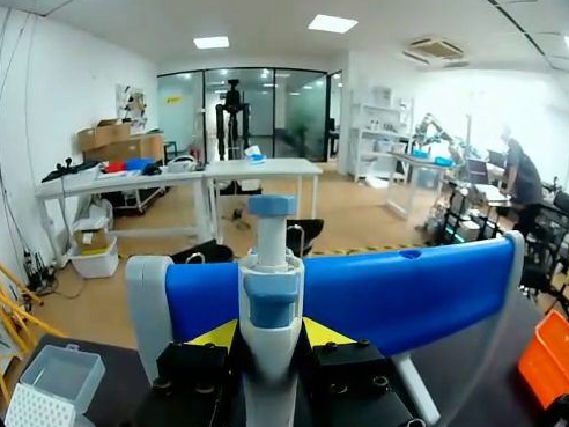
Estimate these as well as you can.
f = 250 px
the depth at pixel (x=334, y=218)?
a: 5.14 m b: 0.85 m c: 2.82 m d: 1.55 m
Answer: c
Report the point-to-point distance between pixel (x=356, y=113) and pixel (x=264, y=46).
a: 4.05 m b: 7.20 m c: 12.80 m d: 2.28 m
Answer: d
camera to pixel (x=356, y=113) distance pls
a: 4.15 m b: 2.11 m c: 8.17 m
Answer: a
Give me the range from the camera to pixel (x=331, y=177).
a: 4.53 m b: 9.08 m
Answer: a
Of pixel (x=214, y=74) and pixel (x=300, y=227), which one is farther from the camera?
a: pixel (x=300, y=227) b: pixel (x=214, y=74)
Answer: b
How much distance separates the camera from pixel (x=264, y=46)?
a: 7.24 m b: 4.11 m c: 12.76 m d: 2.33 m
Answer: b
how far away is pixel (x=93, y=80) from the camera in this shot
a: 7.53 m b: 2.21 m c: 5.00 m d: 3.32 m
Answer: b
